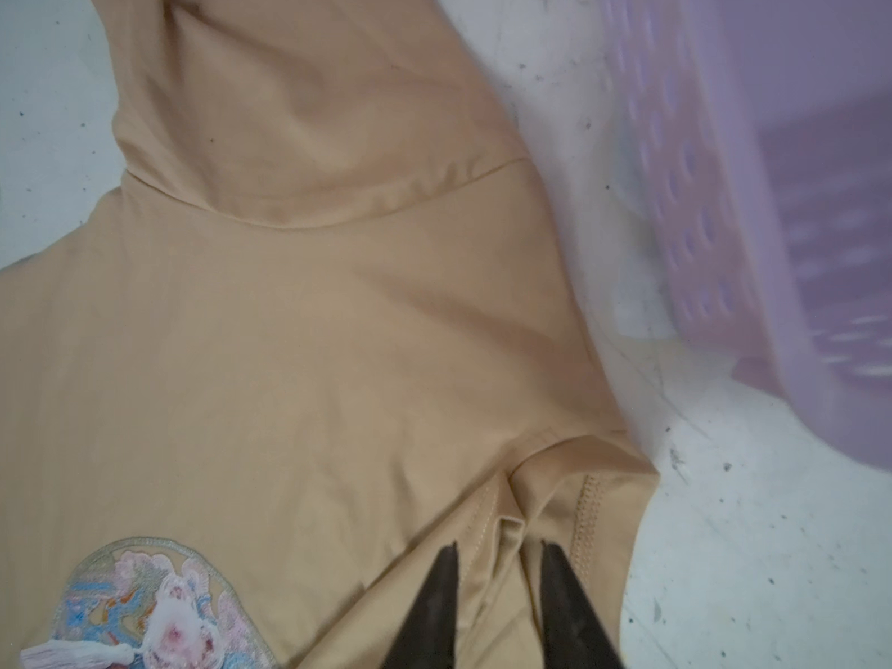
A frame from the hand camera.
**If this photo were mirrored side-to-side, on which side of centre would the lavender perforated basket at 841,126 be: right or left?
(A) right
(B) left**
(B)

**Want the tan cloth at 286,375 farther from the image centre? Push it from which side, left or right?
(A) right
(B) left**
(A)

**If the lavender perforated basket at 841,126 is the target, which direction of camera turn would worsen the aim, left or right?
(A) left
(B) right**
(A)

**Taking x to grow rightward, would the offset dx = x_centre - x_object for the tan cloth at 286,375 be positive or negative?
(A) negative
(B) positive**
(B)

